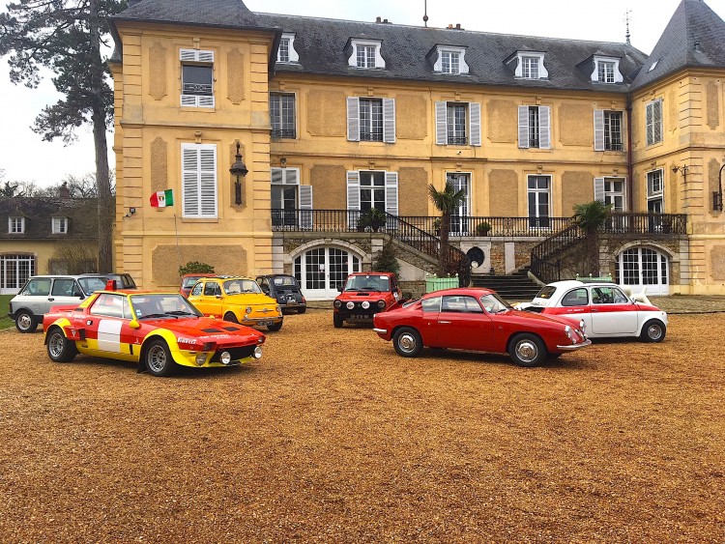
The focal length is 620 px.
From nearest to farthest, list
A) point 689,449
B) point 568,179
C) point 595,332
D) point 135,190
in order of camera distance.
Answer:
point 689,449 → point 595,332 → point 135,190 → point 568,179

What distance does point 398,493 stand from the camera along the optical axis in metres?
4.59

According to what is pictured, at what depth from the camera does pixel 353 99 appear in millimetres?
28484

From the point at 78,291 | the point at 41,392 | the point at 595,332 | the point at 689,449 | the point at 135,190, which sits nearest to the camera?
the point at 689,449

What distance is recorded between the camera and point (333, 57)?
29453 millimetres

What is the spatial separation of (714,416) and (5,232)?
1954 inches

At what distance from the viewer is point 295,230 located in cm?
2470

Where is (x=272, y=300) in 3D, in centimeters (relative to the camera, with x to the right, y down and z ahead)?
(-227, 70, 1562)

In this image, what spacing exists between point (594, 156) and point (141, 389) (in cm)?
2760

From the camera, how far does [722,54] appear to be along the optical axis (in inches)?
1082

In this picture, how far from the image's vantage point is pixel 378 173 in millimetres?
28922

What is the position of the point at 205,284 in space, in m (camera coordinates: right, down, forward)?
(-3.93, 0.31, 15.55)

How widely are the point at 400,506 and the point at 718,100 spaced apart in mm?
28955

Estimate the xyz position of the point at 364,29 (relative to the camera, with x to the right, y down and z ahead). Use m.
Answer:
(0.12, -12.44, 31.91)

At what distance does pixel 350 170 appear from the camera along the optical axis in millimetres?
28484

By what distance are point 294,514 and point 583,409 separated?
4211 mm

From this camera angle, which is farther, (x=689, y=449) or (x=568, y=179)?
(x=568, y=179)

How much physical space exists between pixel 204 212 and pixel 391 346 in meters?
12.2

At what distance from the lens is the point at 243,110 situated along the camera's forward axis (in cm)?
2281

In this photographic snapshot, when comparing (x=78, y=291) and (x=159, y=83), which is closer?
(x=78, y=291)

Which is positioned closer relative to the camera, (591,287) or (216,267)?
(591,287)

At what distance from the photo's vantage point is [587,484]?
476 centimetres

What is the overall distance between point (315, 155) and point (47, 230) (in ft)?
95.7
